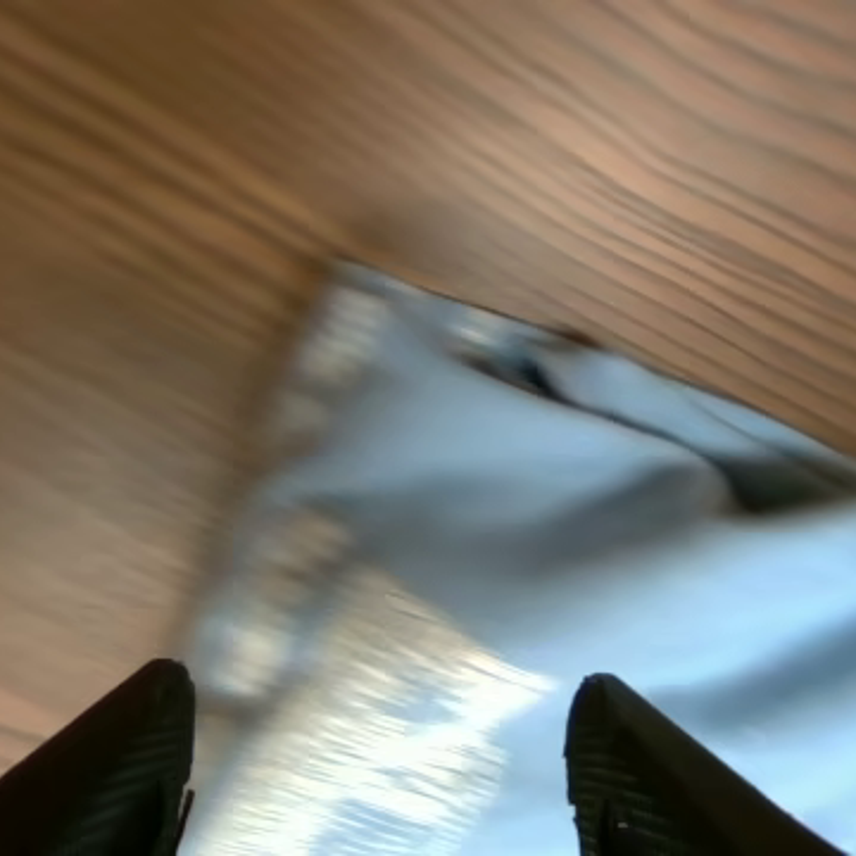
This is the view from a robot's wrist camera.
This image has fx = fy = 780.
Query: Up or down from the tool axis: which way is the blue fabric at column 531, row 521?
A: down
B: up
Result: A
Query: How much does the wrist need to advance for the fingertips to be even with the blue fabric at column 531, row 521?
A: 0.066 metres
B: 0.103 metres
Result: B
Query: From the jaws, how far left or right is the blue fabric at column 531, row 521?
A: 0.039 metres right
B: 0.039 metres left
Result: A
